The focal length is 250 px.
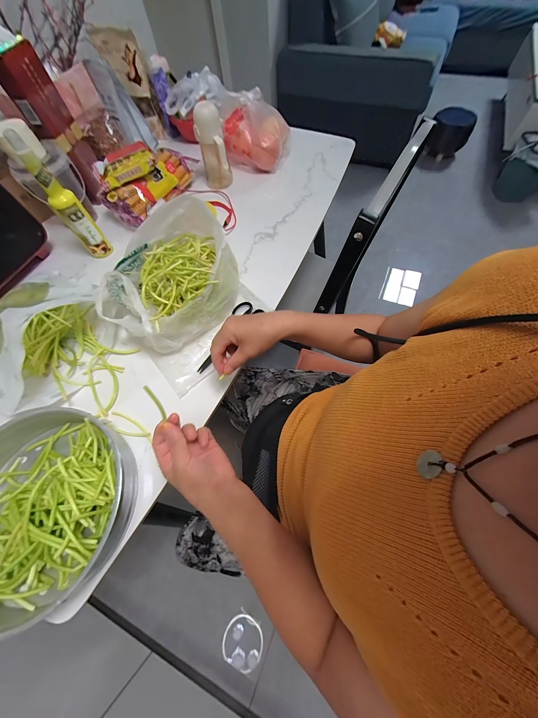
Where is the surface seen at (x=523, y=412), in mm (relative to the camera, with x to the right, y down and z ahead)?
(157, 33, 152)

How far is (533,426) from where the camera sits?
14.5 centimetres

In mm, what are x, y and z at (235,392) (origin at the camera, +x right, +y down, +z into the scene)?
(-95, 93, 689)

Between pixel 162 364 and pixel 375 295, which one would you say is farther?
pixel 375 295

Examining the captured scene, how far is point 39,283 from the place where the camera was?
52.3 cm

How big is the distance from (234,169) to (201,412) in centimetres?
72.7

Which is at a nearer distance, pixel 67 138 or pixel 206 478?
pixel 206 478

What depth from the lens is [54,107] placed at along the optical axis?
1.909 feet

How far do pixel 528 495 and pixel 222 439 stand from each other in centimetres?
105.1

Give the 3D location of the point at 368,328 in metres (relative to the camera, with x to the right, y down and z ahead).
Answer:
(0.152, -0.047, 0.375)

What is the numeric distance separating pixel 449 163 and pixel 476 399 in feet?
8.226

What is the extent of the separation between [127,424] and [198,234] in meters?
0.419

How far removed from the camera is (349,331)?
374 millimetres

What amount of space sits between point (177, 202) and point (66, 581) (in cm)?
62.2

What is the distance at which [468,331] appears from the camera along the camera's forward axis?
0.203 m

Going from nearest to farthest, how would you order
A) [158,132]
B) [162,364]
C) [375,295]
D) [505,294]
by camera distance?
[505,294]
[162,364]
[158,132]
[375,295]

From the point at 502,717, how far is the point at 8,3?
134.8cm

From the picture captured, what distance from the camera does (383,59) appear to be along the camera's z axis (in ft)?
4.849

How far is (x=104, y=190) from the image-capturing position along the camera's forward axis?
23.91 inches

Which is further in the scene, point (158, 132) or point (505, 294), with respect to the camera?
point (158, 132)

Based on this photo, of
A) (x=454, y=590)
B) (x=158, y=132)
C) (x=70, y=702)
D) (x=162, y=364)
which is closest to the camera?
(x=454, y=590)

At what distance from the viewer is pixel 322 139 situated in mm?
788

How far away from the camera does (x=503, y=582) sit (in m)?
0.131
